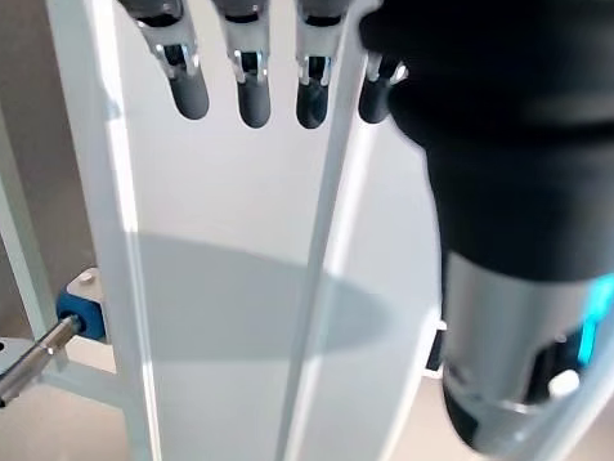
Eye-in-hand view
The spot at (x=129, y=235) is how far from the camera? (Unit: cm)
27.1 centimetres.
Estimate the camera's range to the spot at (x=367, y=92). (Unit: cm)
16.8 centimetres.
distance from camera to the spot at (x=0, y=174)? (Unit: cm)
47.8 centimetres.
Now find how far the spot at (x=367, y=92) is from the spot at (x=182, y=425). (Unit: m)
0.321 metres.
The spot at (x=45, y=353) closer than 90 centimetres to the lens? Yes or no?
Yes.
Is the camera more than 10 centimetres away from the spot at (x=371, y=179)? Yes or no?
Yes.
